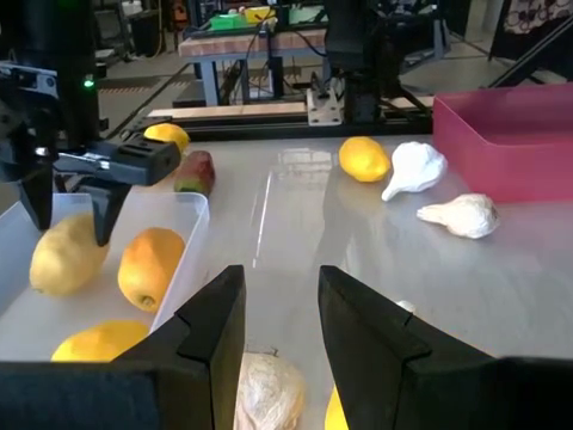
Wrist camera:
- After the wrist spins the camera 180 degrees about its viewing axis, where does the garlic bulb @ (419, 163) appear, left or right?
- Left
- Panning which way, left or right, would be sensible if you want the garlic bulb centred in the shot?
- Right
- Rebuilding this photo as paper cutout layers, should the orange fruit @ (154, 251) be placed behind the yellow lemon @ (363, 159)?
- No
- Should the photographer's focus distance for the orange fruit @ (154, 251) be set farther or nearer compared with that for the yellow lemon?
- Nearer
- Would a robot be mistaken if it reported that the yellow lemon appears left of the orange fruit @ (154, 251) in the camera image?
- Yes
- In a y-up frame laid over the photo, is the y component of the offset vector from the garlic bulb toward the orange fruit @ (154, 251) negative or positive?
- Negative
